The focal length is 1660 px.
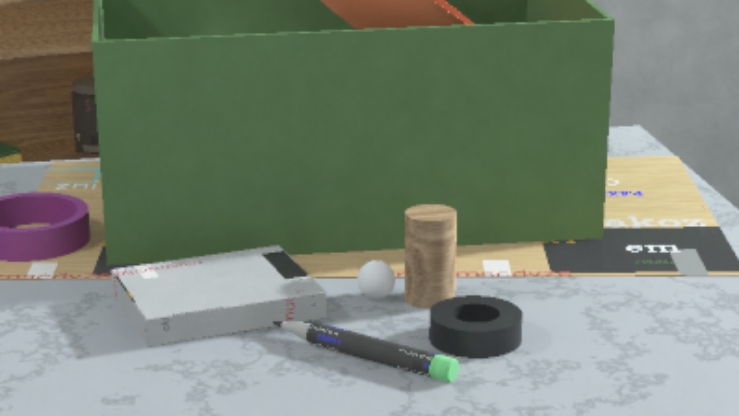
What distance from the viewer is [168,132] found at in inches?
47.73

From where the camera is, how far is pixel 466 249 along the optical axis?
49.88 inches

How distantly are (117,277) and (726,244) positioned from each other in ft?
1.519

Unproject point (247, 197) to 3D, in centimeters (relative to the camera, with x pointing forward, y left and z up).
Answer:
(123.8, 9.1, 0.8)

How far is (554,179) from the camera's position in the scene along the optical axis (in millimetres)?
1268

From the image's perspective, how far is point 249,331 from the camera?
1.124m

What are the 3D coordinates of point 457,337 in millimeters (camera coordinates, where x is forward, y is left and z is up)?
(1081, -57, -84)

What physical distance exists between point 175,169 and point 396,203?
0.168 metres

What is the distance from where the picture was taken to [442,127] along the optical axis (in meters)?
1.241

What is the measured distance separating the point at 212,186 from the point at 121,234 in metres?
0.077

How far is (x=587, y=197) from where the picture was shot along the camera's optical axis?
127.7 cm

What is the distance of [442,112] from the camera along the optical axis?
1238mm

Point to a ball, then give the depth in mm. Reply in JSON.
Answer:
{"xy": [375, 279], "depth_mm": 1162}

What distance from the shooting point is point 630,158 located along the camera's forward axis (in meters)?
1.477
